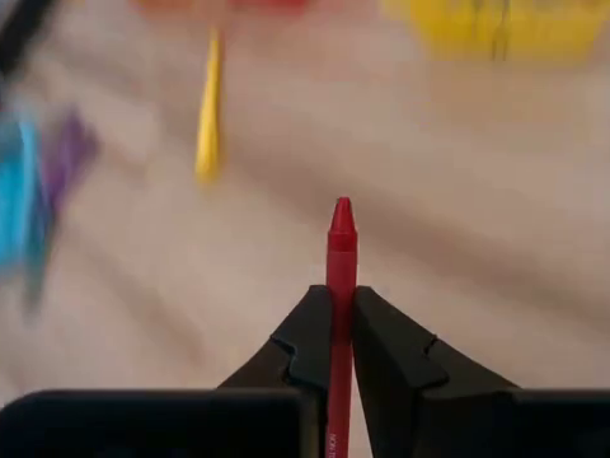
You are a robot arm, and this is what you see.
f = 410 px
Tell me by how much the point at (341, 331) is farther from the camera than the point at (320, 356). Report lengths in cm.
3 cm
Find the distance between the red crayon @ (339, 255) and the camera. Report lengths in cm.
10 cm
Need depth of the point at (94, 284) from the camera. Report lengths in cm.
35 cm
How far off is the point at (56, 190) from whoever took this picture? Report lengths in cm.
40 cm
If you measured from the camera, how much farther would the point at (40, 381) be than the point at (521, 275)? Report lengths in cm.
13 cm
